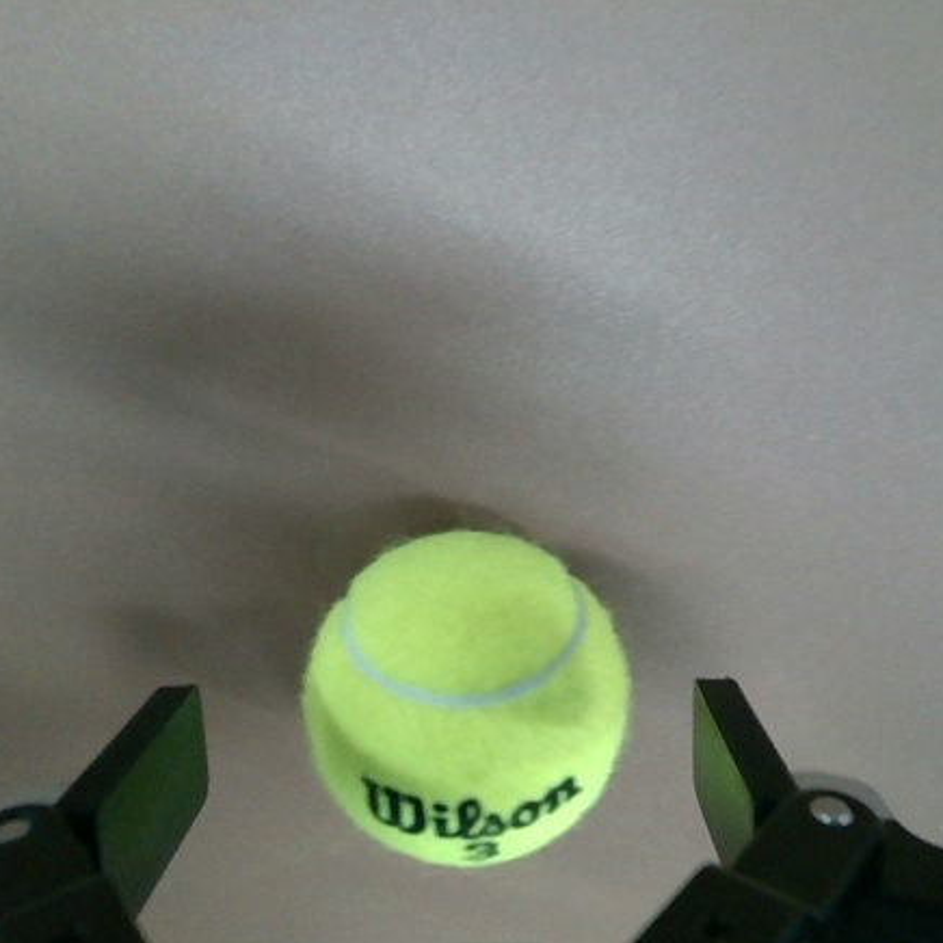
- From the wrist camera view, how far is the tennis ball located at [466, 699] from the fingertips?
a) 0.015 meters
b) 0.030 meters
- a
